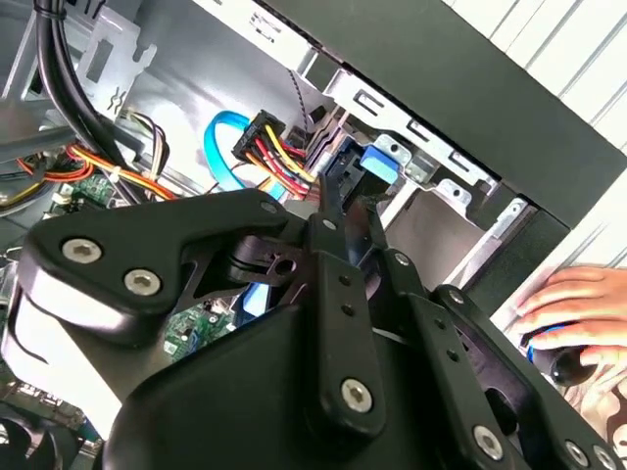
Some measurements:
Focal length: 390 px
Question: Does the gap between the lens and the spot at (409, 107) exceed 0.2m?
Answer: nope

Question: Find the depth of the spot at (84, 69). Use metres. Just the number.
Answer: 0.241

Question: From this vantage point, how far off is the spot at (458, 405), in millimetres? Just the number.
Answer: 70

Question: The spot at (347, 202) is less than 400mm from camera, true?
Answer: yep

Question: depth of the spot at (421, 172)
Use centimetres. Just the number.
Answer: 17.4

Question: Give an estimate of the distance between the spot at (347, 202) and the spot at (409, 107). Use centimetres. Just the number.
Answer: 5.2

